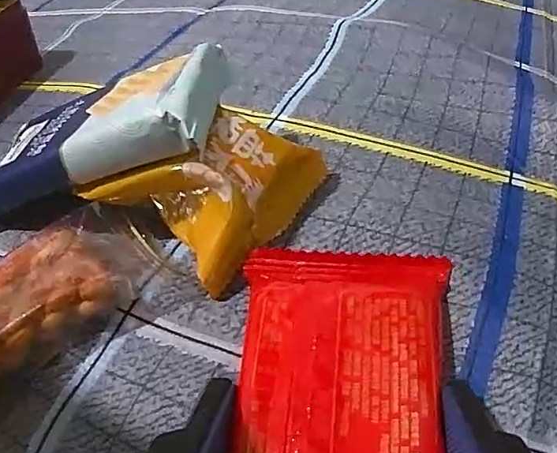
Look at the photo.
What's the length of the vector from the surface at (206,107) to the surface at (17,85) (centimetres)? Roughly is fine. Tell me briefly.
Best guess: 20 cm.
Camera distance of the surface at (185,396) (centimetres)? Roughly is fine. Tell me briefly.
13 cm, roughly.
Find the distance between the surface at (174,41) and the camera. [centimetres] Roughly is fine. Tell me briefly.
About 28 cm from the camera.
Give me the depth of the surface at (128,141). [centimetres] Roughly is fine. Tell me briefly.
I'd estimate 14 cm.
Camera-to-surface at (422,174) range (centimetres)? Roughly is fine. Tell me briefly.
That's 18 cm.
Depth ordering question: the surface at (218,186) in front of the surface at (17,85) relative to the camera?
yes
